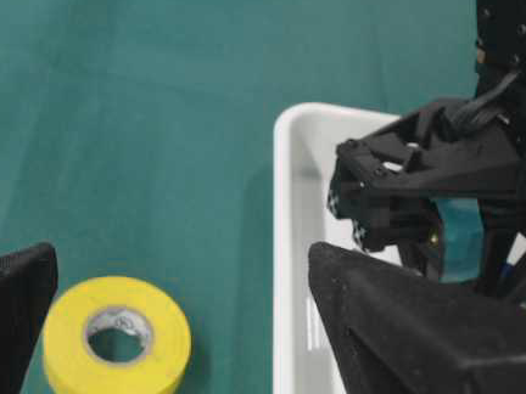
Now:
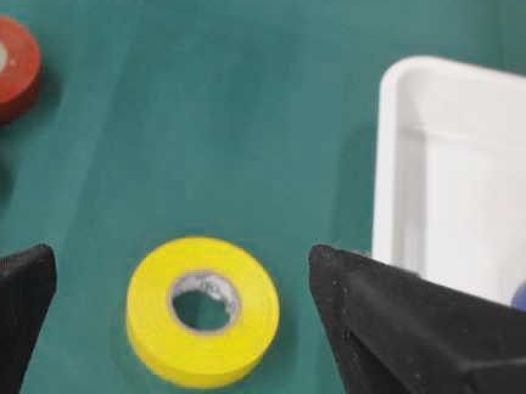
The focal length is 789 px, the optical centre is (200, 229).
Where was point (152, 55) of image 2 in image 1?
[62, 116]
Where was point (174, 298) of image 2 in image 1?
[90, 335]
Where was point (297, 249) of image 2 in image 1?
[207, 285]
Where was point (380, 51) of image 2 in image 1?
[276, 105]
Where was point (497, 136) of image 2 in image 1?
hidden
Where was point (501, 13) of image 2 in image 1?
[384, 68]
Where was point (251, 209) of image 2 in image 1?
[161, 251]
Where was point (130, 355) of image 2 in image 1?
[49, 393]
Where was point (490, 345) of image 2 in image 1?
on the gripper
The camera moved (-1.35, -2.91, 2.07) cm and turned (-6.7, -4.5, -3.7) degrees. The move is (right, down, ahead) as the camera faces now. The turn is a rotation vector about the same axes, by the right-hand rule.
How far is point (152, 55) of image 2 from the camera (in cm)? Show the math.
Match in image 1: (62, 116)
Lens distortion: small
Without the rotation = (62, 116) rotated by (6.7, 4.5, 3.7) degrees = (133, 15)
Shift in y = 15 − 55 = -40 px
Pixels from centre = 15 − 229 = -214 px
Depth = (focal length × move down − pixels from centre × move ahead) ÷ shift = (789 × (-2.91) − (-214) × 2.07) ÷ (-40) = (-2295.99 − (-442.98)) ÷ (-40) = -1853.01 ÷ (-40) = 46.3 cm
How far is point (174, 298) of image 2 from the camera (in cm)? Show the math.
Match in image 1: (90, 335)
Lens distortion: small
Without the rotation = (90, 335) rotated by (6.7, 4.5, 3.7) degrees = (150, 236)
Shift in y = 236 − 298 = -62 px
Pixels from centre = 236 − 229 = 7 px
Depth = (focal length × move down − pixels from centre × move ahead) ÷ shift = (789 × (-2.91) − 7 × 2.07) ÷ (-62) = (-2295.99 − 14.49) ÷ (-62) = -2310.48 ÷ (-62) = 37.3 cm
